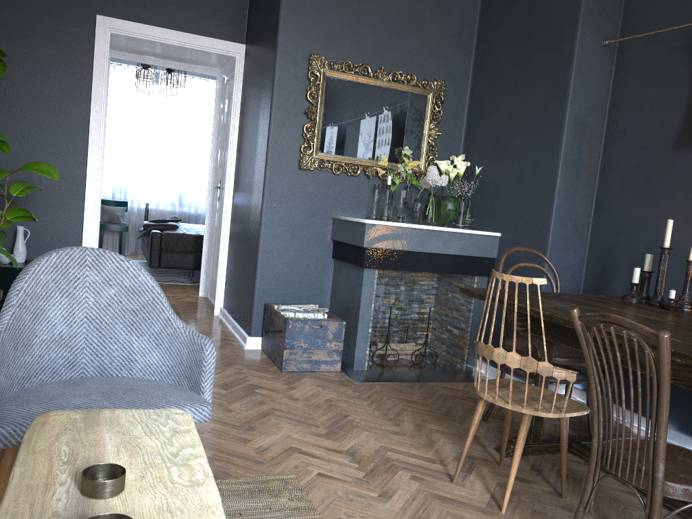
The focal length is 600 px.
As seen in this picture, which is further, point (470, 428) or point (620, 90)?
point (620, 90)

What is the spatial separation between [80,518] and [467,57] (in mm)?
4292

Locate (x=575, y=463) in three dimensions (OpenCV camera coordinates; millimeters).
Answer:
(1028, 870, 2685)

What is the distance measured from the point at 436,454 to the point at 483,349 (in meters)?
0.62

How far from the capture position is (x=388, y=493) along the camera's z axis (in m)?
2.20

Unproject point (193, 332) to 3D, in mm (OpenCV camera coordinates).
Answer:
(-484, 203, 1904)

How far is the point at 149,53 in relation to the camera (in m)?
5.40

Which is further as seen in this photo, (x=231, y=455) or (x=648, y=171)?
(x=648, y=171)

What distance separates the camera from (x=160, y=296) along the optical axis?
1940 mm

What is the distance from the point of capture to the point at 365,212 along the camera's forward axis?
4.33 meters

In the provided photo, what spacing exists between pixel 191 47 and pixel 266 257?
6.47ft

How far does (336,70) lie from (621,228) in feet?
6.88

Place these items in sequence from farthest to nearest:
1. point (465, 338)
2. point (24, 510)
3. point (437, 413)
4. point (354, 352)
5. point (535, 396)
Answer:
point (465, 338) → point (354, 352) → point (437, 413) → point (535, 396) → point (24, 510)

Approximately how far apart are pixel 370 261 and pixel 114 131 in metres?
6.56

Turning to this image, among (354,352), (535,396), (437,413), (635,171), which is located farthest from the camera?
(354,352)

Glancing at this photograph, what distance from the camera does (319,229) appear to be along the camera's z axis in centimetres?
422

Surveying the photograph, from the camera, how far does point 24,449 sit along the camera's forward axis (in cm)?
105

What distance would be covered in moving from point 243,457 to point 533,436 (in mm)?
1311

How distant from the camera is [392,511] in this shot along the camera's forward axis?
2.08 m

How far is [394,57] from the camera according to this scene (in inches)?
167

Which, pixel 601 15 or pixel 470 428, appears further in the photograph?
pixel 601 15

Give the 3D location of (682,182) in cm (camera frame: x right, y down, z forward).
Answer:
(175, -45, 312)

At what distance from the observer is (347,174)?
13.9 ft
